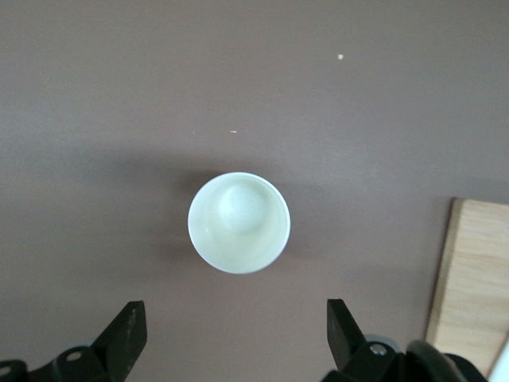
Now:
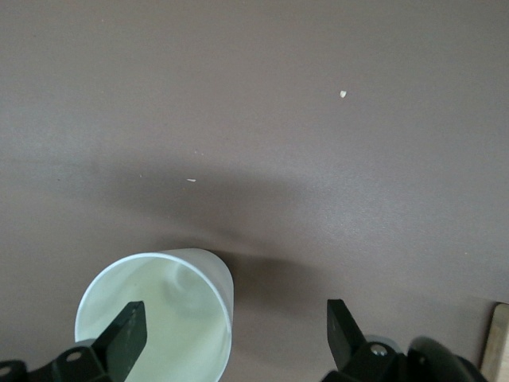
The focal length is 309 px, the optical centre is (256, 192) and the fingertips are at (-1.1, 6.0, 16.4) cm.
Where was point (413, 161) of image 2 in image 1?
[395, 103]
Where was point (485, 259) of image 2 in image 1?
[448, 169]
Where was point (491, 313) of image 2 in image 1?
[451, 205]
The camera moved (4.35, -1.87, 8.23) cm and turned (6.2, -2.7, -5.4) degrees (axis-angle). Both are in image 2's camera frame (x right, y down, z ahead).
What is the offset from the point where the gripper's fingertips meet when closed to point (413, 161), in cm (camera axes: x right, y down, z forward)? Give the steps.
Match in image 1: (395, 103)
Lens distortion: small, but the shift is too small to rely on once the turn is undone
Depth by eye ≈ 21.6 cm
Right of the camera = (x - centre x) · depth / focal length = (413 - 256) · 21.6 / 309 = 11.0 cm
Down from the camera = (y - centre y) · depth / focal length = (161 - 192) · 21.6 / 309 = -2.2 cm
From the fingertips = (right, down, depth) - fingertips = (11.0, -2.2, 21.6) - (-1.1, 6.0, 16.4) = (12.1, -8.2, 5.2) cm
Between the fingers? no
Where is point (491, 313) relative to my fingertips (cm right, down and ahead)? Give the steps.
Match in image 1: (451, 205)
Lens distortion: small
With the camera's turn undone = (451, 205) rotated by (-6.2, 2.7, 5.4) degrees = (471, 260)
Shift in y = 260 - 313 = -53 px
Pixels from centre = 260 - 192 = 68 px
Depth = (focal length · move down - pixels from centre · move ahead) / shift = (309 · (-1.87) - 68 · 8.23) / (-53) = (-577.83 - 559.64) / (-53) = -1137.47 / (-53) = 21.5 cm
Right of the camera ≈ 16.6 cm
Down from the camera ≈ 8.6 cm
From the fingertips = (right, down, depth) - fingertips = (16.6, 8.6, 21.5) - (-1.1, 6.0, 16.4) = (17.7, 2.6, 5.1) cm
Between the fingers? no
